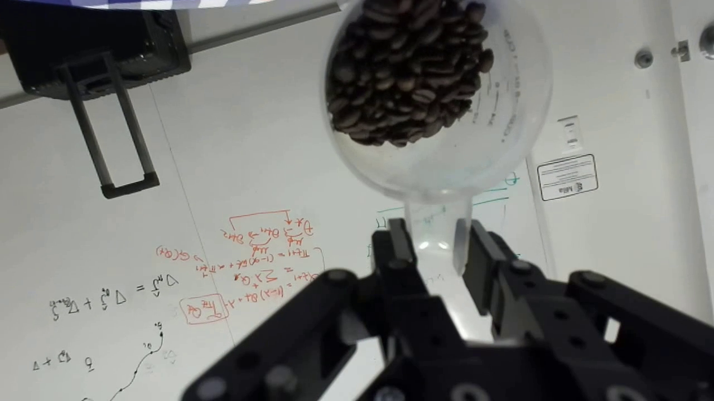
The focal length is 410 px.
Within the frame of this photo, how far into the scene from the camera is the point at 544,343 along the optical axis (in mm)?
90

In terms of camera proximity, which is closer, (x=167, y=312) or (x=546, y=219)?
(x=546, y=219)

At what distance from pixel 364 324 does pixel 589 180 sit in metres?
0.588

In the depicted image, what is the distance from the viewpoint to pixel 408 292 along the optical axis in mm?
112

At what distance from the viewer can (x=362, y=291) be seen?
11.9cm

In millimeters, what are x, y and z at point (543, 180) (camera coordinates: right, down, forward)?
(272, -30, 602)

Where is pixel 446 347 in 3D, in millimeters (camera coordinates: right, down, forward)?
(19, 32, 88)

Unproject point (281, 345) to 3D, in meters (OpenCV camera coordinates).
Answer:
(-0.017, 0.033, 0.093)

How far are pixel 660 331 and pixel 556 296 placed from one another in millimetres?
24

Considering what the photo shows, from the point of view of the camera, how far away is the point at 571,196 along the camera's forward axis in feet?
1.982

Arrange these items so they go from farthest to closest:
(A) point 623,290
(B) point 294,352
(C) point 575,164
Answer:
(C) point 575,164
(A) point 623,290
(B) point 294,352

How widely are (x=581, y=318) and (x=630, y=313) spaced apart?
20mm

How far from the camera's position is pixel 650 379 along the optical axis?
104 millimetres

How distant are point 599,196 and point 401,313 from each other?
1.997 ft

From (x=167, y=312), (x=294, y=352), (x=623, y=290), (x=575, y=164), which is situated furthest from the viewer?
(x=167, y=312)

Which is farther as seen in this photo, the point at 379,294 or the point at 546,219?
the point at 546,219

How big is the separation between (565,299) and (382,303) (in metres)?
0.049

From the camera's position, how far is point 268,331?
0.098 meters

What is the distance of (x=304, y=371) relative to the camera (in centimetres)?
9.4

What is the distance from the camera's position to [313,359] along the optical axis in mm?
99

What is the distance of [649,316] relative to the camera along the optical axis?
0.345 ft

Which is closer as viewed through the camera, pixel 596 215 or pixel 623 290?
pixel 623 290
